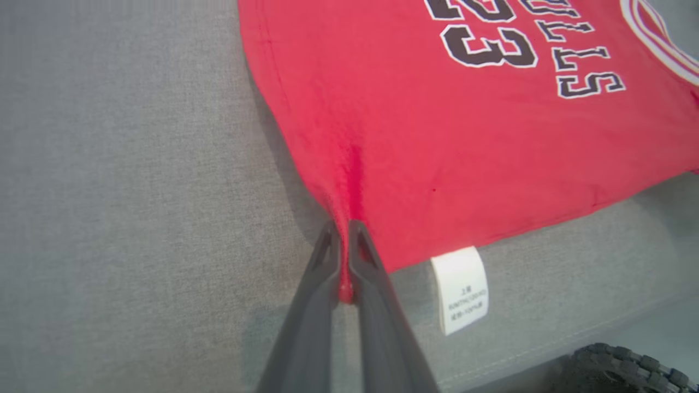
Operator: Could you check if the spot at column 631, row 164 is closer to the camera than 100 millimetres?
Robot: nope
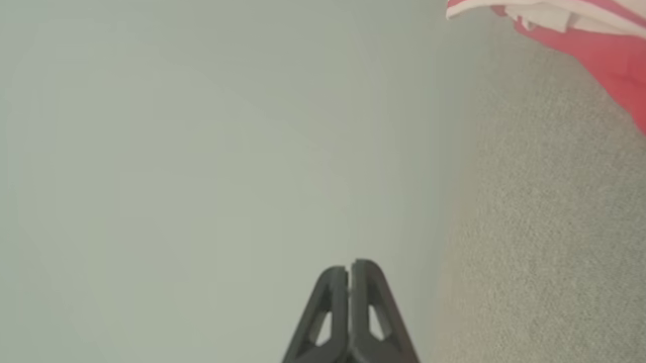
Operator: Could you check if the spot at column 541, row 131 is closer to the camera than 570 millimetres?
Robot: yep
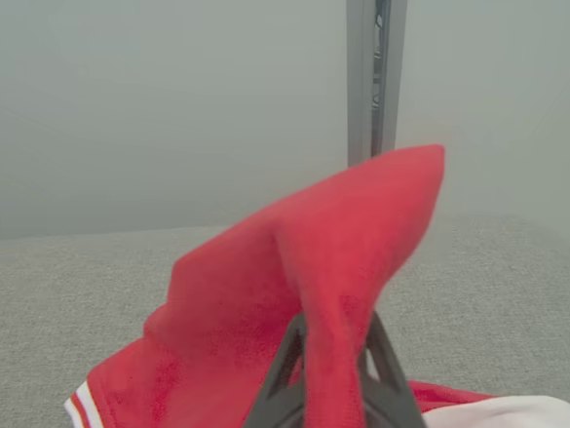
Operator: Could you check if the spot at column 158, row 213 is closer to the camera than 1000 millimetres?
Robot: yep
